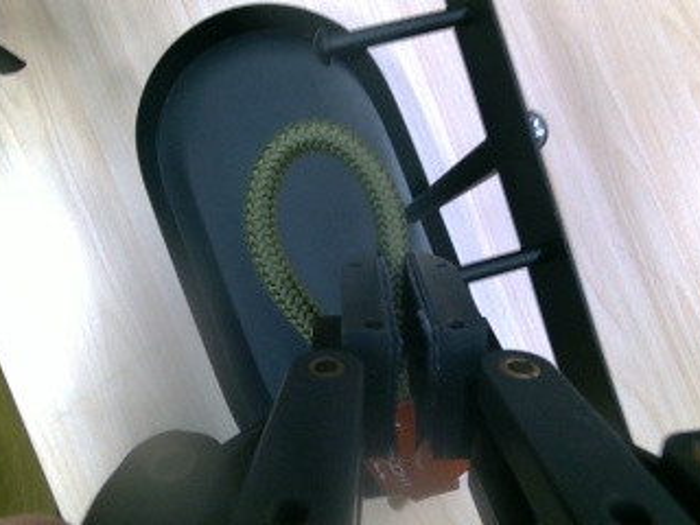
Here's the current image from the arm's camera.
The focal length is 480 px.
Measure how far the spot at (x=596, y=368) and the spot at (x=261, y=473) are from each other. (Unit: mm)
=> 90 millimetres.
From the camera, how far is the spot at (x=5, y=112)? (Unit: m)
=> 0.295 metres.
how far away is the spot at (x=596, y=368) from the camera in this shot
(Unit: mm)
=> 111 millimetres.
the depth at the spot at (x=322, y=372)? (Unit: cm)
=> 7.0 centimetres.
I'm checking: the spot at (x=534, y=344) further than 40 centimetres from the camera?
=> No.
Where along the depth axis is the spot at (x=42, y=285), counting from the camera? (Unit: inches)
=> 11.6 inches.
